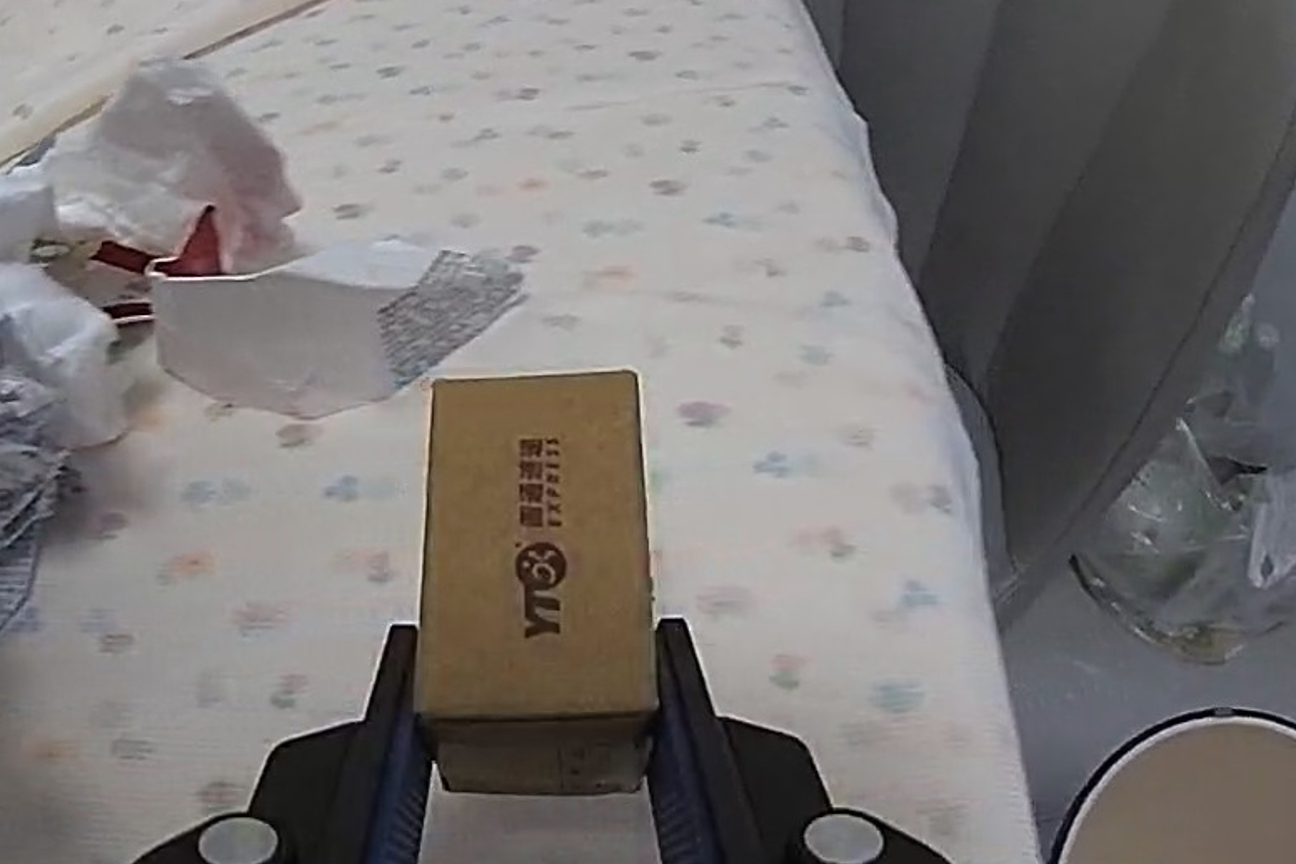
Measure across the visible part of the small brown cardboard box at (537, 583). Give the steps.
Real size ≈ 2.5 cm
Endpoints: (422, 583), (649, 583)
Size in the image = 649 − 422 = 227 px
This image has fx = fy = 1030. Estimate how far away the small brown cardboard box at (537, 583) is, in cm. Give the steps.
Distance = focal length × real size / size in the image = 1030 × 2.5 / 227 = 11.3 cm
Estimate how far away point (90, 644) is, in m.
0.189
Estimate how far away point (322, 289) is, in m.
0.208
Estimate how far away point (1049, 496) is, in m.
0.503
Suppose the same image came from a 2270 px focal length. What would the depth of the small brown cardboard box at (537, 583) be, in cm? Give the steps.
Distance = focal length × real size / size in the image = 2270 × 2.5 / 227 = 25.0 cm
